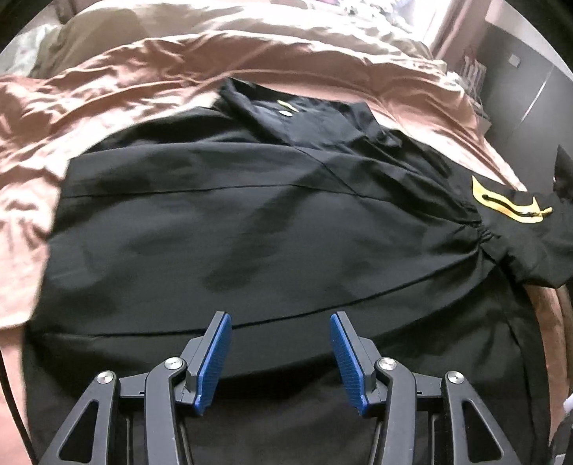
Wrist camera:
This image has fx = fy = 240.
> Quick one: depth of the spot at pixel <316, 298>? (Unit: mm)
162
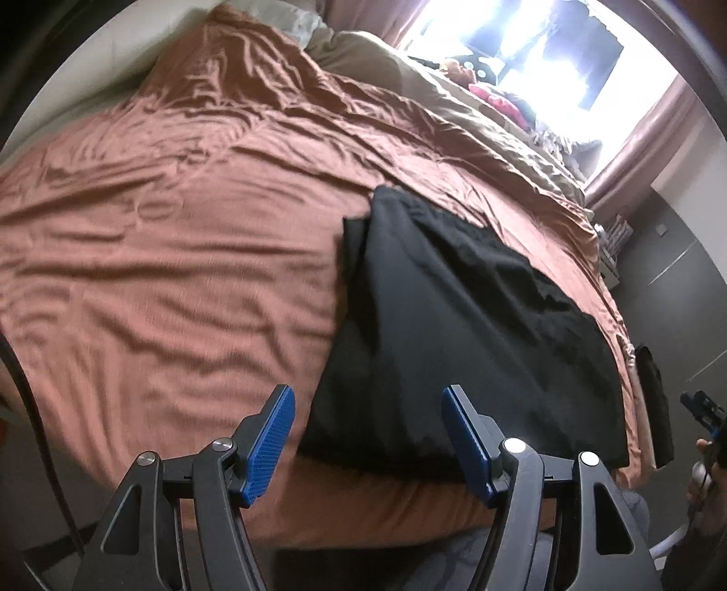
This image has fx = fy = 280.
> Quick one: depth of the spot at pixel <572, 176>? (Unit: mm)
1347
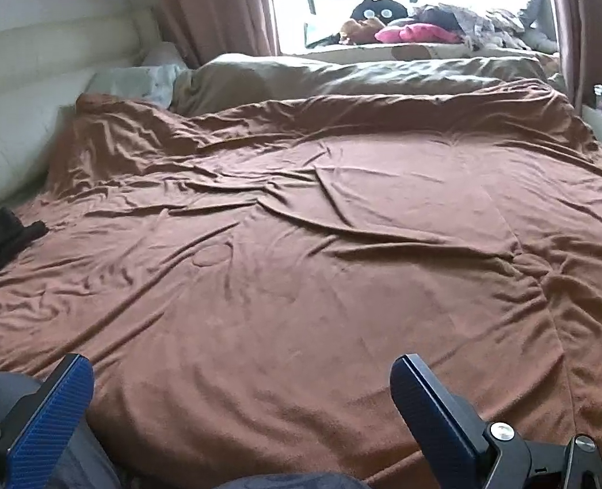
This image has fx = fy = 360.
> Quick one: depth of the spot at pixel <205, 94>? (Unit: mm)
1166
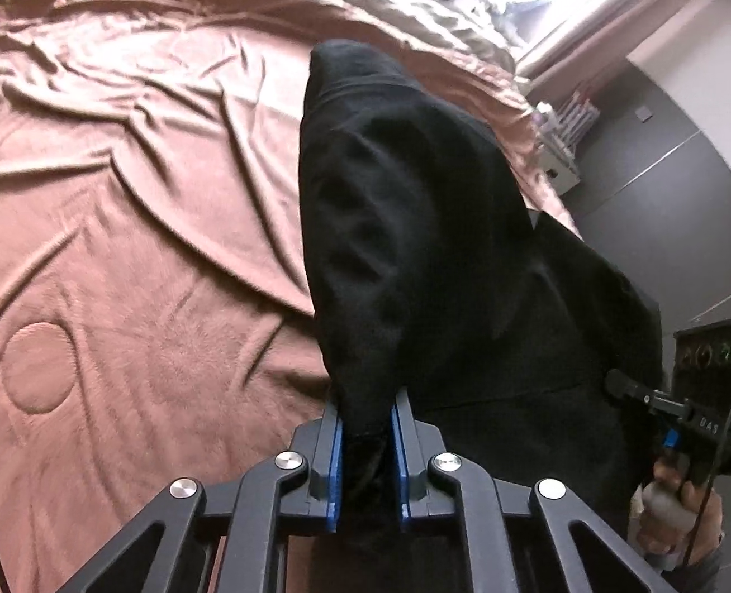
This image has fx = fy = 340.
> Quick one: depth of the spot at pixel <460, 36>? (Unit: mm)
741
